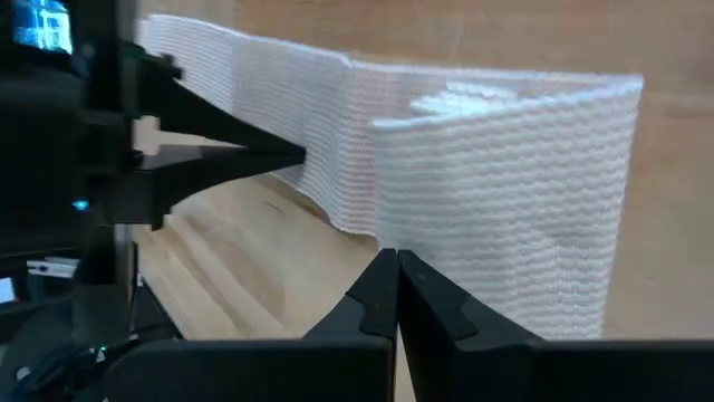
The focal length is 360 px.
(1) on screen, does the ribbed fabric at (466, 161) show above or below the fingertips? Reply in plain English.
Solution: The ribbed fabric at (466, 161) appears above the fingertips in the image.
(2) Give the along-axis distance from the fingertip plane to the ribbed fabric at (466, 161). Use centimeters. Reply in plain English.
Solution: Moving straight along its axis, the tool tip reaches the level of the ribbed fabric at (466, 161) after 1.0 cm.
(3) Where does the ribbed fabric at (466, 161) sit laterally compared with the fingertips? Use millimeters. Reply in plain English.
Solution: The left/right displacement of the ribbed fabric at (466, 161) relative to the tool tip is 21 mm to the right.
